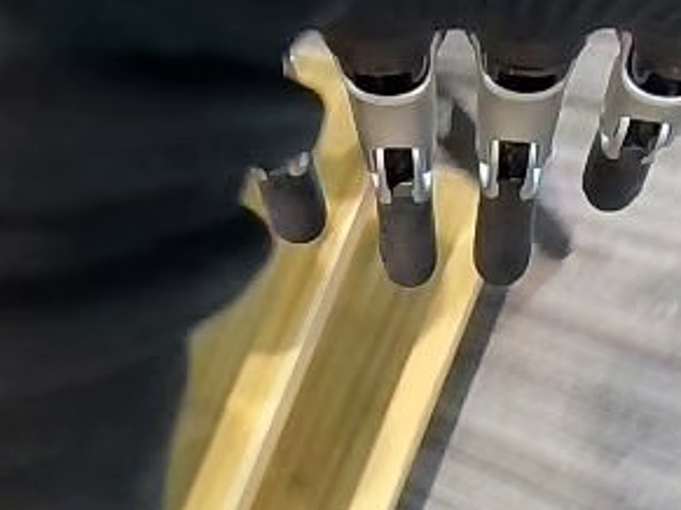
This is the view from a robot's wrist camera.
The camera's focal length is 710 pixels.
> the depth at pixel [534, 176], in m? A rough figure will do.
About 0.16 metres
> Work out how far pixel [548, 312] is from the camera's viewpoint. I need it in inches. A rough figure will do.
About 24 inches
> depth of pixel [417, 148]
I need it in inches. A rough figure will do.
About 5 inches
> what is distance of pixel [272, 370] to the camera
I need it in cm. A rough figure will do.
About 40 centimetres
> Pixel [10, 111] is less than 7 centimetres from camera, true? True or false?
True
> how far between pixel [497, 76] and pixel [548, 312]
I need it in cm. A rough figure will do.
About 50 centimetres
